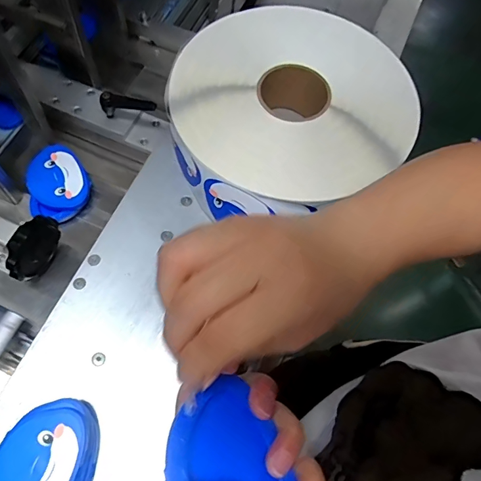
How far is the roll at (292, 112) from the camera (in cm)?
47.2
